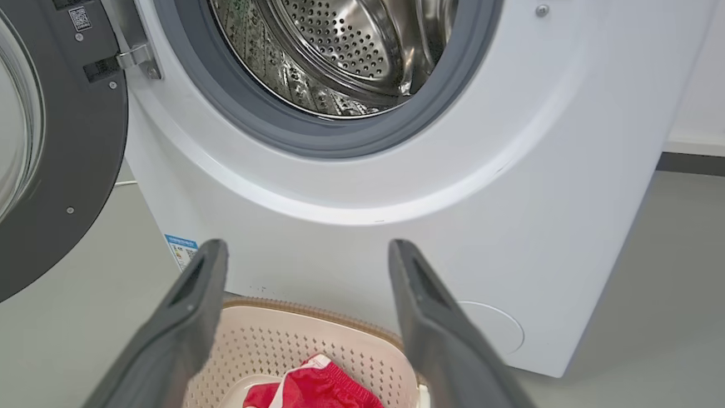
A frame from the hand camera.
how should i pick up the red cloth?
pinch a loose fold of the fabric and lift it straight up so it doesn't snag on the basket.
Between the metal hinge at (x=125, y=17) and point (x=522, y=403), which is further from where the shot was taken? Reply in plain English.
In this photo, of point (x=522, y=403) and the metal hinge at (x=125, y=17), the more distant one is the metal hinge at (x=125, y=17).
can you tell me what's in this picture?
a gripper is reaching toward an open white front-loading washing machine, with a basket holding a red and white garment on the floor in front of it.
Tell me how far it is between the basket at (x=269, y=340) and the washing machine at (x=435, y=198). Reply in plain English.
The distance of the basket at (x=269, y=340) from the washing machine at (x=435, y=198) is about 11.6 in.
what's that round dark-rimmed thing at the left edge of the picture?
the washer's open door
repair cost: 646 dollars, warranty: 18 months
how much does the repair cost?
646 dollars
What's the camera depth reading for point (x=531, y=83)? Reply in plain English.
Looking through the camera, point (x=531, y=83) is about 14.5 in away.
